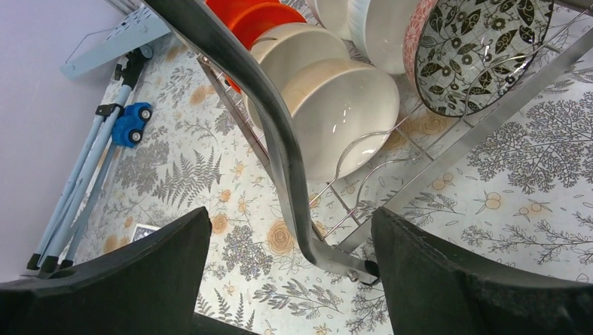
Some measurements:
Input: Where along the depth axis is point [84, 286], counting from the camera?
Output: 6.2 cm.
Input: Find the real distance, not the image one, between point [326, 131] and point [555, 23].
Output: 24.1 cm.
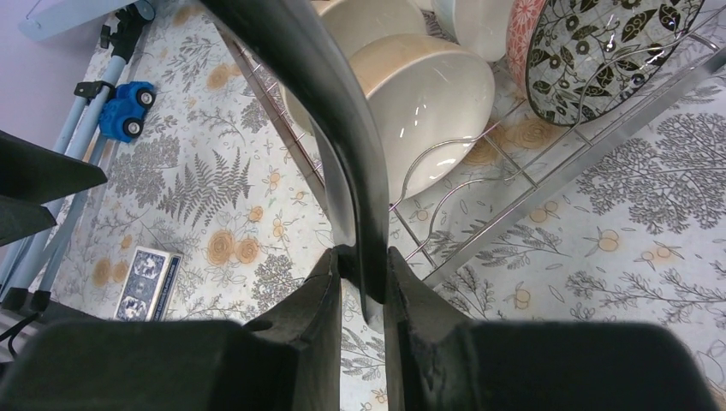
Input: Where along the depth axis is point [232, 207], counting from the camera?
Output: 41.3 cm.
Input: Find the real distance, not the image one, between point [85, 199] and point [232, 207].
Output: 28.0 cm.
